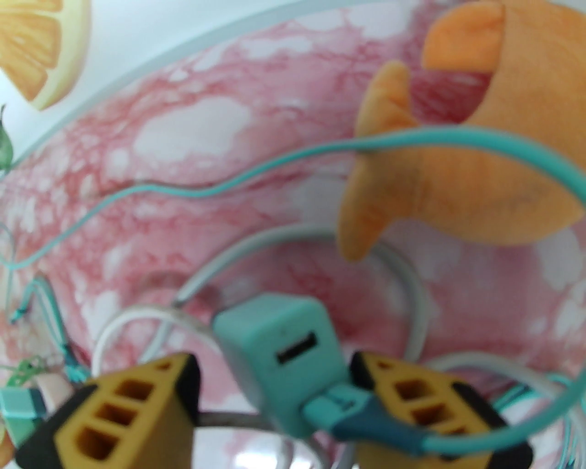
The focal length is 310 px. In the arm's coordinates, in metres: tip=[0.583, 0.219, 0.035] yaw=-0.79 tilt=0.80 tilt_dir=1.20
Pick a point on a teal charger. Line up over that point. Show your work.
Teal charger: pixel (274, 339)
Going straight down, the gripper lands at: (281, 373)
Offset right in the picture ≈ 0.006 m (measured in the arm's xy plane; from this camera angle, the point appears left of the landing spot)
Offset up in the picture ≈ 0.016 m
Picture right, in the arm's axes = (cos(yaw), sin(yaw)) = (cos(-0.79), sin(-0.79)) = (0.704, -0.710)
Picture up, in the arm's axes = (-sin(yaw), cos(yaw)) = (0.710, 0.704)
Move = offset right × picture right + offset up × picture up = 0.006 × (0.704, -0.710) + 0.016 × (0.710, 0.704) = (0.016, 0.007) m
Goal = tip + move = (0.583, 0.219) + (0.016, 0.007) = (0.599, 0.226) m
Distance to move = √(0.016² + 0.007²) = 0.017 m
Lined up already (within 0.02 m)? 0.017 < 0.02, so yes
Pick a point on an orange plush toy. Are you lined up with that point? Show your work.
Orange plush toy: pixel (458, 182)
Going straight down, the gripper lands at: (281, 373)
Offset right in the picture ≈ 0.056 m
Offset up in the picture ≈ 0.054 m
Picture right, in the arm's axes = (cos(yaw), sin(yaw)) = (cos(-0.79), sin(-0.79)) = (0.704, -0.710)
Picture up, in the arm's axes = (-sin(yaw), cos(yaw)) = (0.710, 0.704)
Move = offset right × picture right + offset up × picture up = 0.056 × (0.704, -0.710) + 0.054 × (0.710, 0.704) = (0.078, -0.002) m
Goal = tip + move = (0.583, 0.219) + (0.078, -0.002) = (0.661, 0.217) m
Distance to move = √(0.078² + (-0.002)²) = 0.078 m
Lined up (within 0.02 m)? 0.078 ≥ 0.02, so no
